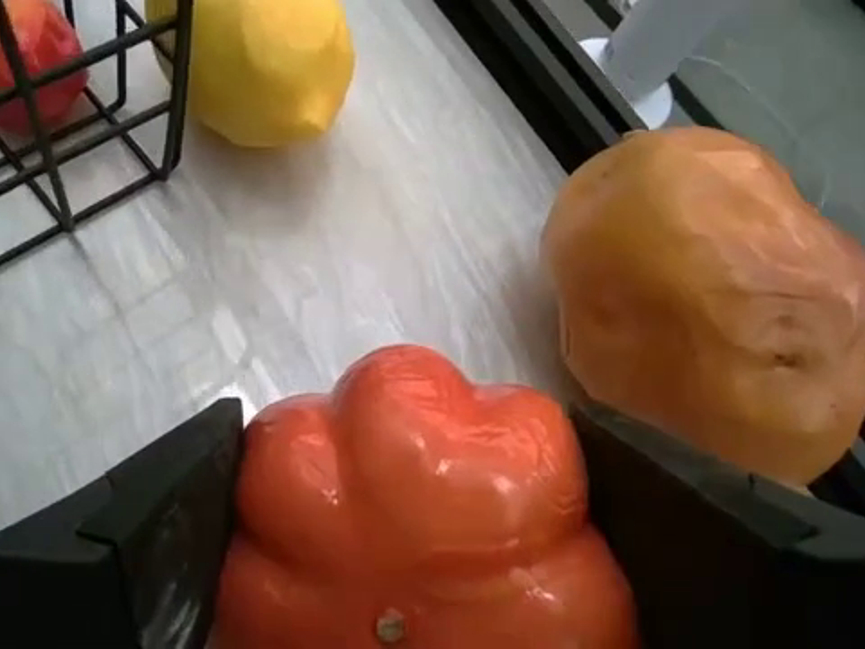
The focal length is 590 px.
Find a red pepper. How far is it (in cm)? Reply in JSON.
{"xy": [411, 496], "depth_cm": 8.5}
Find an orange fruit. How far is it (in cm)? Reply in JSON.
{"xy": [716, 296], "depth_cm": 13.6}
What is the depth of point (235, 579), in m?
0.090
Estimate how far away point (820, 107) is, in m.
1.400
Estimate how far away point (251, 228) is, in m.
0.171
